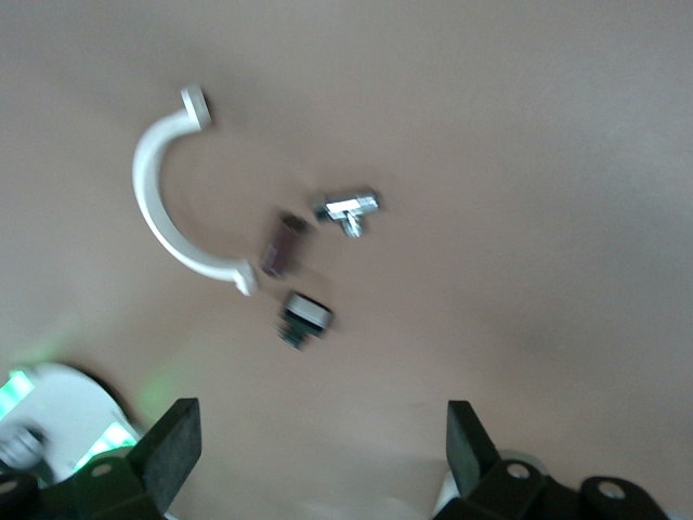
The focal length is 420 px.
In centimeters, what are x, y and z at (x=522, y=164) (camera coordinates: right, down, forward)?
(14.4, -8.4, 35.0)

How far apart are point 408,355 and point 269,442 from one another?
25.6cm

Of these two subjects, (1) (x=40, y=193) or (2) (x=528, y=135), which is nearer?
(2) (x=528, y=135)

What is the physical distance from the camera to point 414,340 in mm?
455

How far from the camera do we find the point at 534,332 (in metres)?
0.423

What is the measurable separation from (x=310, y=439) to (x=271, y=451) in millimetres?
68

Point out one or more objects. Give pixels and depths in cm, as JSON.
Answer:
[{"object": "silver fitting", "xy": [347, 207], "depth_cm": 37.7}, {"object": "white curved clip", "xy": [151, 198], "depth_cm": 41.8}]

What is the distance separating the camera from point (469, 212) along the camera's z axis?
0.377m

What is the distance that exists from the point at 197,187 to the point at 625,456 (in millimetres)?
561

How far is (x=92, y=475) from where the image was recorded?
0.341 ft

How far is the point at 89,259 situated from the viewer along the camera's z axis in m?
0.484

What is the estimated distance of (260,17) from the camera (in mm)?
334

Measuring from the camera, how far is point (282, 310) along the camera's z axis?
18.44 inches

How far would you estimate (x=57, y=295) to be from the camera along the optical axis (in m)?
0.521

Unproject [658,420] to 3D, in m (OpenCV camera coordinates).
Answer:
(0.334, 0.169, 0.450)

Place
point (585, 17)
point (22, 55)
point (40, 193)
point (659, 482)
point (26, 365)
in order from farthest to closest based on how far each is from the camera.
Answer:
point (26, 365), point (659, 482), point (40, 193), point (22, 55), point (585, 17)

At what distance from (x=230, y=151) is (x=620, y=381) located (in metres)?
0.458

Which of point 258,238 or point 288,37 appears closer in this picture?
point 288,37
